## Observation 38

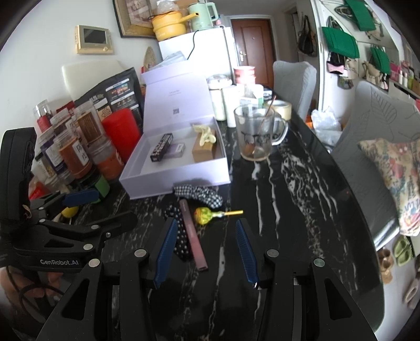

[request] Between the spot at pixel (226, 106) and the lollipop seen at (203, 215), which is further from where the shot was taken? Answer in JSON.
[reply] {"estimate": "spot at pixel (226, 106)"}
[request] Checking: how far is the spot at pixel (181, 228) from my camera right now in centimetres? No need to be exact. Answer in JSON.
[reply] {"estimate_cm": 24}
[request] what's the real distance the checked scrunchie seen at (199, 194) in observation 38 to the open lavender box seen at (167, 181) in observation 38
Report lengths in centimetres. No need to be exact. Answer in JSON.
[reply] {"estimate_cm": 8}
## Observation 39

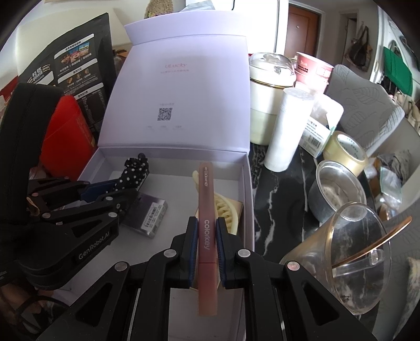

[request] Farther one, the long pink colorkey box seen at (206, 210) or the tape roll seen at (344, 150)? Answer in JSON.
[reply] {"estimate": "tape roll"}
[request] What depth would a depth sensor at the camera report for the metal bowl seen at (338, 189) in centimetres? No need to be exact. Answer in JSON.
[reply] {"estimate_cm": 20}
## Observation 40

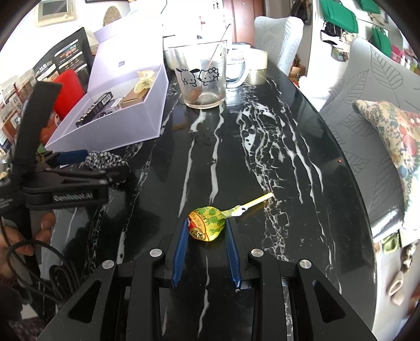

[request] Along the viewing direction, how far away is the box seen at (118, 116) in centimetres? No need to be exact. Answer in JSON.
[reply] {"estimate_cm": 18}
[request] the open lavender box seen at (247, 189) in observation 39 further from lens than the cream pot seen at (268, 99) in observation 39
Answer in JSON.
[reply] {"estimate": false}
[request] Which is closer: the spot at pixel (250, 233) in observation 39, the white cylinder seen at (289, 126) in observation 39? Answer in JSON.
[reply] {"estimate": "spot at pixel (250, 233) in observation 39"}
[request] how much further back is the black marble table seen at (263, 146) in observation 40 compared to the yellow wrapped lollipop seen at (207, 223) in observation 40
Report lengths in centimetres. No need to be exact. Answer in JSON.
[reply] {"estimate_cm": 7}
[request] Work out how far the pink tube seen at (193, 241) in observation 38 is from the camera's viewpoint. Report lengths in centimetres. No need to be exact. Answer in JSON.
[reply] {"estimate_cm": 22}
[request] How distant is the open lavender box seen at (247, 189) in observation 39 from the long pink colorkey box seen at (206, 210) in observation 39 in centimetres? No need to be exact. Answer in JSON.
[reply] {"estimate_cm": 7}
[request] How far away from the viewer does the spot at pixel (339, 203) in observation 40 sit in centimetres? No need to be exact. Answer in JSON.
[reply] {"estimate_cm": 13}
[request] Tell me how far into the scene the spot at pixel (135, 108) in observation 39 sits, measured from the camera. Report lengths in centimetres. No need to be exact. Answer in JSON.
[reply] {"estimate_cm": 20}
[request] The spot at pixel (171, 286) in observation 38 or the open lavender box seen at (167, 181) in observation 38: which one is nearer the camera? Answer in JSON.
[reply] {"estimate": "spot at pixel (171, 286) in observation 38"}
